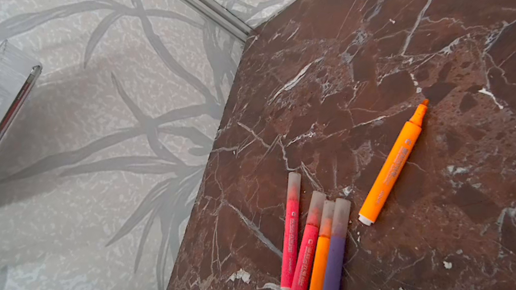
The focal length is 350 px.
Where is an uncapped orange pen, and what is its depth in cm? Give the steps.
Location: (391, 163)
Edge pixels: (363, 223), (427, 100)
Size in the image = sqrt((427 - 363)**2 + (223 - 100)**2) = 139 px
Real size ~ 12.3 cm
Distance from the camera = focal length * real size / size in the image = 350 * 12.3 / 139 = 31.0 cm
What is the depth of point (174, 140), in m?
0.72
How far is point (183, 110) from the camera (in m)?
0.74
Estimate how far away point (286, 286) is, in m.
0.36
